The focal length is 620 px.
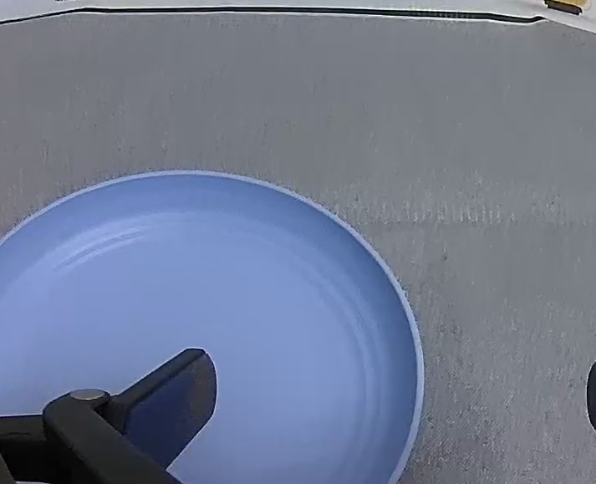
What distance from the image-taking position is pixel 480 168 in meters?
0.34

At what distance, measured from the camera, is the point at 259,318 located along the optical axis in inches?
10.76

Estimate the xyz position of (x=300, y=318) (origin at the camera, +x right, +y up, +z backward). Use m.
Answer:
(0.001, -0.033, -0.272)

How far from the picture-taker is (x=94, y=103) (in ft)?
1.24

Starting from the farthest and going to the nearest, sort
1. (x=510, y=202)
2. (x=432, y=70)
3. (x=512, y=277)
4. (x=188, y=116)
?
(x=432, y=70), (x=188, y=116), (x=510, y=202), (x=512, y=277)

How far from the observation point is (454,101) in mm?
379

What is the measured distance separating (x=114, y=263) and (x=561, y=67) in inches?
12.79

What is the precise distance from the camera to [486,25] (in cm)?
43.7

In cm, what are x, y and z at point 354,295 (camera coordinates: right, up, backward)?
(2.4, -2.3, -27.2)

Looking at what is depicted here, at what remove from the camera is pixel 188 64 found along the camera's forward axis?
0.40 meters

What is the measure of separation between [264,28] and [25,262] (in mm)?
247

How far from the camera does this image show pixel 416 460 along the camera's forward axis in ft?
0.77

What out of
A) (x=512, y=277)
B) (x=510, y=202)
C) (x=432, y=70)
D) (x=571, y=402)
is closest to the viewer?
(x=571, y=402)

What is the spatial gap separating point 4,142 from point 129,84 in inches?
3.55

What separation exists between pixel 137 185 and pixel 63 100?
0.13 meters

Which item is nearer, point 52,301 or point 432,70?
point 52,301

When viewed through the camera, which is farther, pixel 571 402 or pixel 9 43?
pixel 9 43

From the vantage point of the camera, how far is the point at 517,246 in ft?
1.00

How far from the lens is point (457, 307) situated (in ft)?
0.92

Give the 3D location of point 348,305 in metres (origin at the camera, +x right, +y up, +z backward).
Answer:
(0.021, -0.028, -0.271)

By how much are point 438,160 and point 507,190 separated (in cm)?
4.3

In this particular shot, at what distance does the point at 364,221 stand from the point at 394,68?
13.7cm
